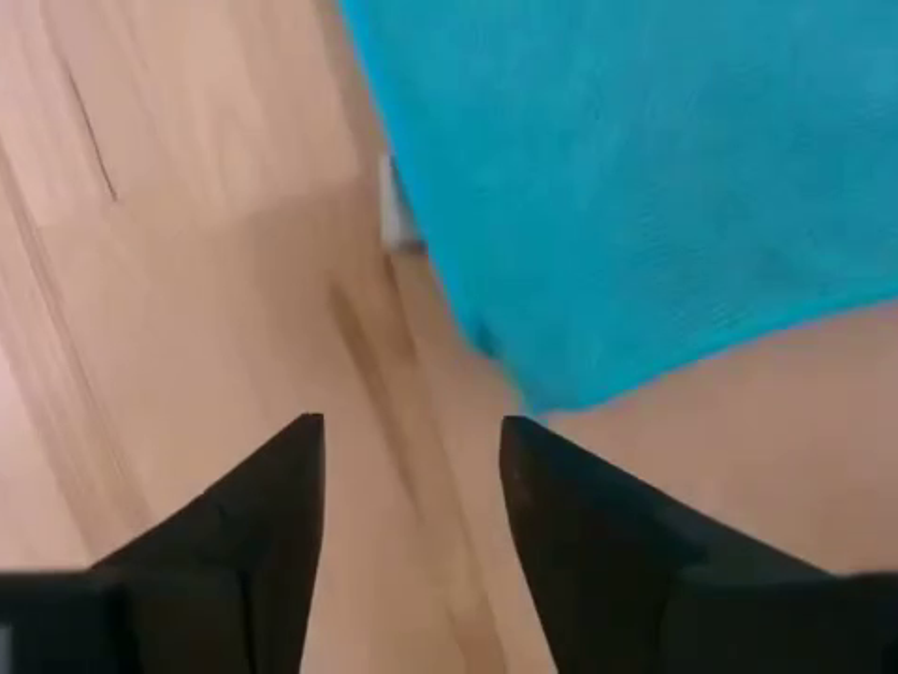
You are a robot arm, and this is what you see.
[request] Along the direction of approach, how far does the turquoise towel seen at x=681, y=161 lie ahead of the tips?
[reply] Approx. 5.4 cm
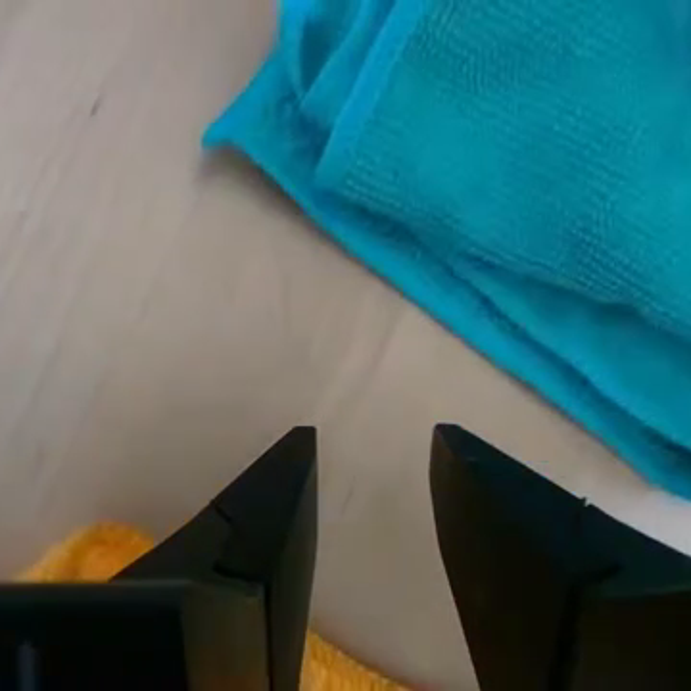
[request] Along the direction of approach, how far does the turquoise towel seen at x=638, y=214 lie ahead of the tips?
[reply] Approx. 2.5 cm
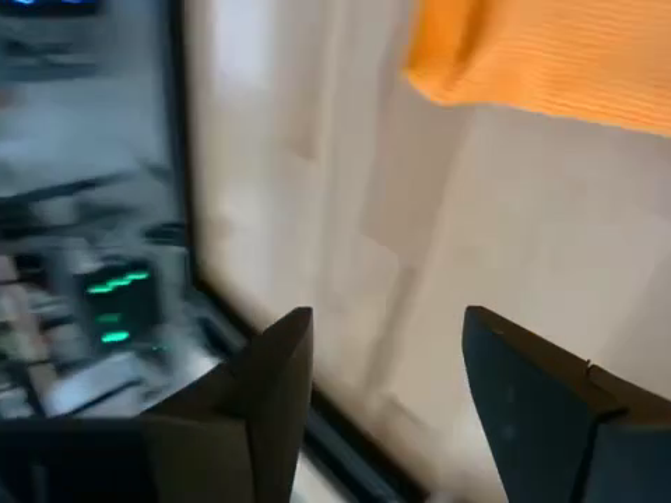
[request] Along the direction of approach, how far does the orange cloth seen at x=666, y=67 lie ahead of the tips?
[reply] Approx. 5.8 cm
